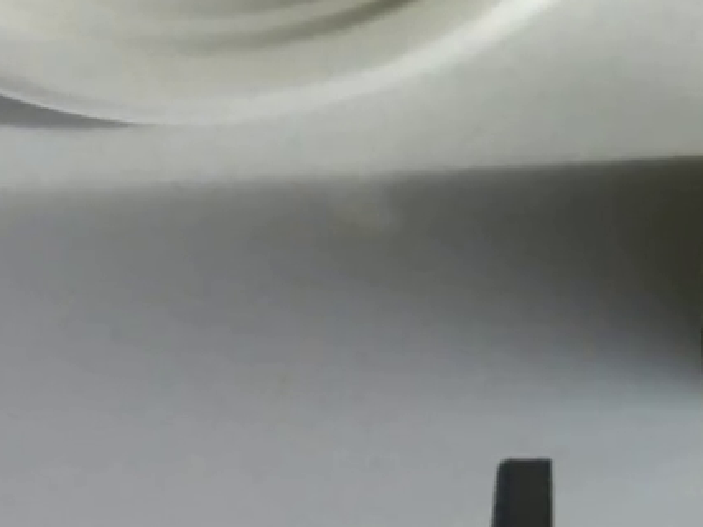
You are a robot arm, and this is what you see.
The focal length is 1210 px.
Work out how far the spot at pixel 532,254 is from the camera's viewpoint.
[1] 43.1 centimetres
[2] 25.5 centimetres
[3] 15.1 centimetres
[2]
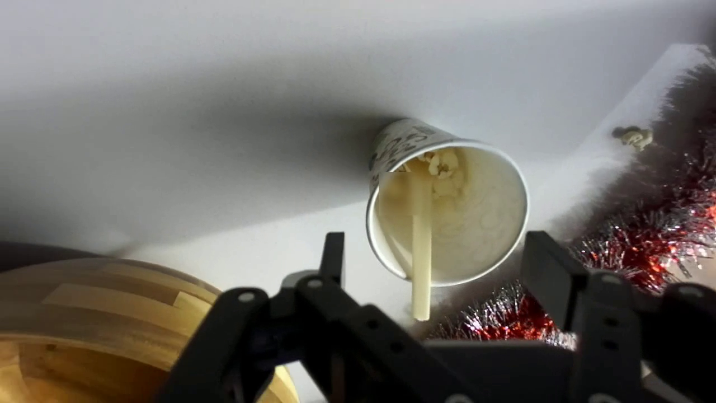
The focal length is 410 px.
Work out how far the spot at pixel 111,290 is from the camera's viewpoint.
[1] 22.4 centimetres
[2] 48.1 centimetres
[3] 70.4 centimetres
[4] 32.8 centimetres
[1]
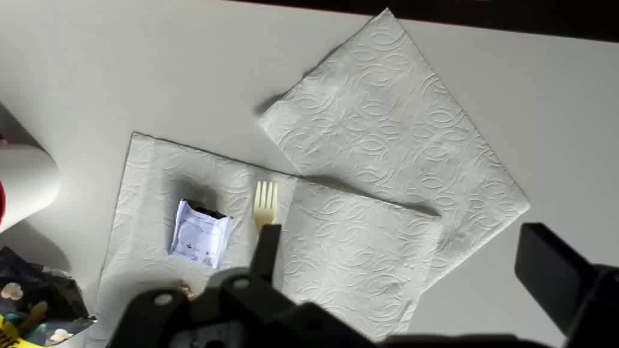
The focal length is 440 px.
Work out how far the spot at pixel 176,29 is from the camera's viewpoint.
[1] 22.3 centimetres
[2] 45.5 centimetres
[2]
